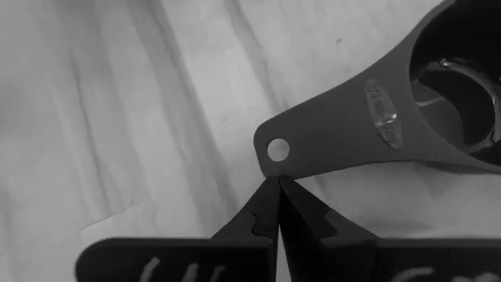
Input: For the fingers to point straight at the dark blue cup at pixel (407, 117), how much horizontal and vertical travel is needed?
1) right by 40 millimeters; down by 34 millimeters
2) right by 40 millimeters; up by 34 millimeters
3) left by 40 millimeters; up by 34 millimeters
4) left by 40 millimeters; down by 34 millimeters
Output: 2)
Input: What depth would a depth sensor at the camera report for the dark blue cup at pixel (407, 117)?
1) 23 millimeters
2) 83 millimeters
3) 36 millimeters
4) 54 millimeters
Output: 2)
